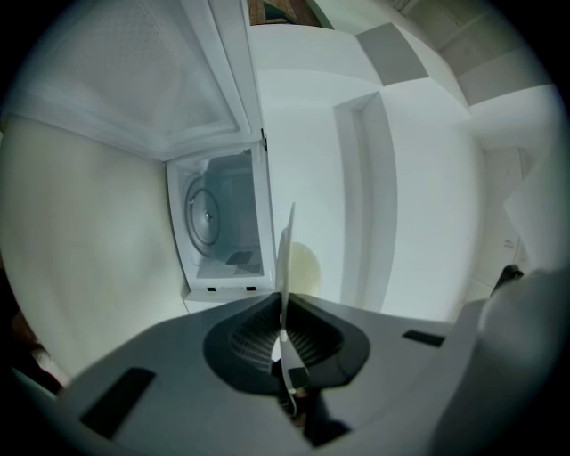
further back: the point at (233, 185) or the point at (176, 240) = The point at (233, 185).
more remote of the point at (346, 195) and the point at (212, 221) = The point at (346, 195).
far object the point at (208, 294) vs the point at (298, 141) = The point at (298, 141).
